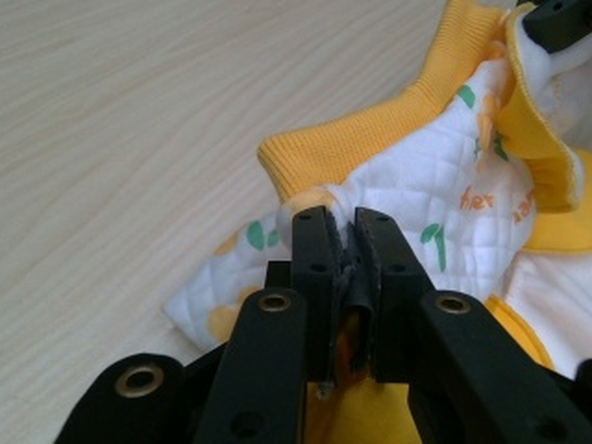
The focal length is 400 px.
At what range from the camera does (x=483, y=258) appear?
135mm

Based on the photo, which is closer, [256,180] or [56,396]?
[56,396]

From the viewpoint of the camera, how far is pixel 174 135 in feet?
0.749

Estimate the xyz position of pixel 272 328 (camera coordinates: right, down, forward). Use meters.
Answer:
(-0.004, 0.017, 0.065)

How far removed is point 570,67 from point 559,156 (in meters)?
0.048

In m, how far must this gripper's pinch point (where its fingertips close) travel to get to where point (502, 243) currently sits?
0.067

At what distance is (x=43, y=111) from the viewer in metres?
0.235

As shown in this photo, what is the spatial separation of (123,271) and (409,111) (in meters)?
0.138

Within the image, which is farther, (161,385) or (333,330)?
(333,330)

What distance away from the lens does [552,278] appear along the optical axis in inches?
7.38

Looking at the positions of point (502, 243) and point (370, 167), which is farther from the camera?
point (502, 243)

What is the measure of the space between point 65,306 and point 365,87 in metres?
0.208

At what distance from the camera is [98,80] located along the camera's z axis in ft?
0.827

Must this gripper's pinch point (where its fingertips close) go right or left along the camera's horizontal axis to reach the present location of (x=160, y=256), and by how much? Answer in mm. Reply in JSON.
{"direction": "left", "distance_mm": 75}

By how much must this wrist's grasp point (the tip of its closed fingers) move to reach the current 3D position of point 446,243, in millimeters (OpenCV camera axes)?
(31, -1, 3)

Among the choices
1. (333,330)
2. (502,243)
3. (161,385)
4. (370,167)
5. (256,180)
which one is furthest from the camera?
(256,180)

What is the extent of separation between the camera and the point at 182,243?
0.190 meters

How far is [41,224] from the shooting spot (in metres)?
0.192

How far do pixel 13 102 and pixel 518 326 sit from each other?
29.2 centimetres

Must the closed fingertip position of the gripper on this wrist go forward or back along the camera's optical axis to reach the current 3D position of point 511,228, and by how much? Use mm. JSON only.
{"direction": "forward", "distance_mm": 35}

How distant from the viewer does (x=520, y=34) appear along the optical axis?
0.139m

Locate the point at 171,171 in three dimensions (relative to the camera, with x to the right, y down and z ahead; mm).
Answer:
(-66, -27, 214)

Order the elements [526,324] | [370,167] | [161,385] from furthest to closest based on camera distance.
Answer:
[526,324], [370,167], [161,385]

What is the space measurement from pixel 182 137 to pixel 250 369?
19.3 cm

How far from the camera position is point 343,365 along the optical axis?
84mm

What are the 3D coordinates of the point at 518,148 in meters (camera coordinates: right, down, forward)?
(0.080, -0.026, 0.141)

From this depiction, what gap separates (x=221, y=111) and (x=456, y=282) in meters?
0.174
